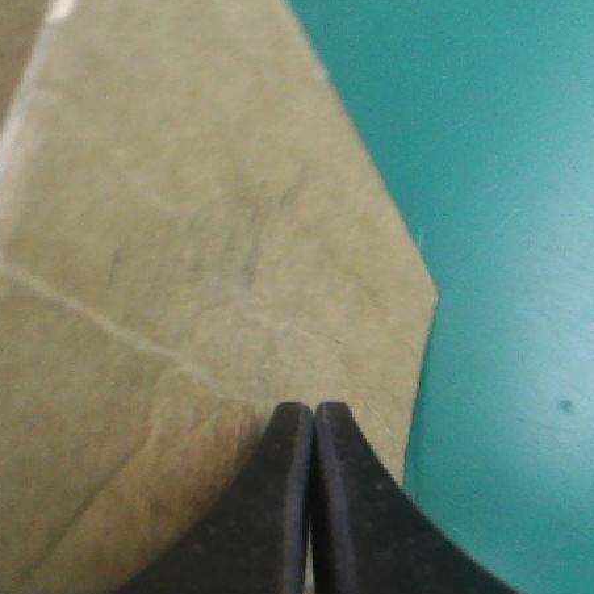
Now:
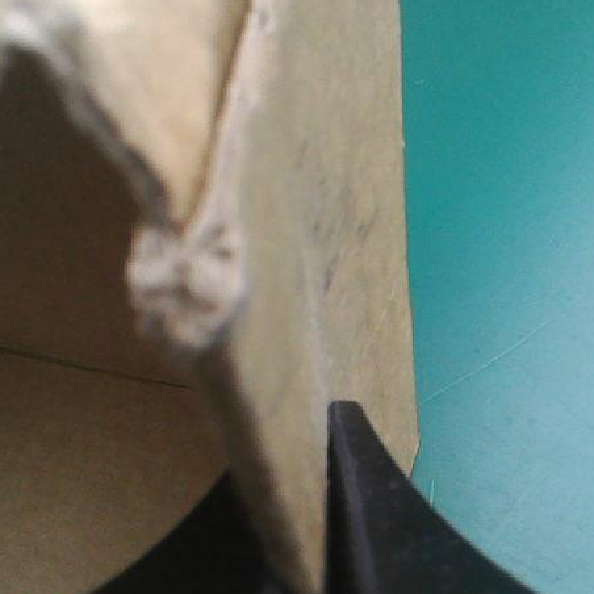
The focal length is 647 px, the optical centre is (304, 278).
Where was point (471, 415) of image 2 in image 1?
[456, 186]
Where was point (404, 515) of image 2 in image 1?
on the gripper
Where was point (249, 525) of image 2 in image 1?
on the gripper
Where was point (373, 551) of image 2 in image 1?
on the gripper
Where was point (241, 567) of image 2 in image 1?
on the gripper
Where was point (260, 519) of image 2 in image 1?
on the gripper
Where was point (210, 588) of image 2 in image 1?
on the gripper
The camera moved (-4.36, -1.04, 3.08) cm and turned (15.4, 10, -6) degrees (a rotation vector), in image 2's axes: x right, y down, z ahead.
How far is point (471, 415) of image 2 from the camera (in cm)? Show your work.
Match in image 1: (456, 186)
Lens distortion: small
With the camera's turn undone = (456, 186) rotated by (-15.4, -10, 6) degrees = (339, 371)
Disparity in x = 339 - 471 = -132 px
Pixels from centre = 339 - 304 = 35 px
Depth = (focal length * move right - pixels from centre * move ahead) / disparity = (647 * (-4.36) - 35 * 3.08) / (-132) = (-2820.92 - 107.8) / (-132) = -2928.72 / (-132) = 22.2 cm
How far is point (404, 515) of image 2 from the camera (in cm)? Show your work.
Match in image 1: it moves with the camera, so can't triangulate
Depth: about 8.1 cm
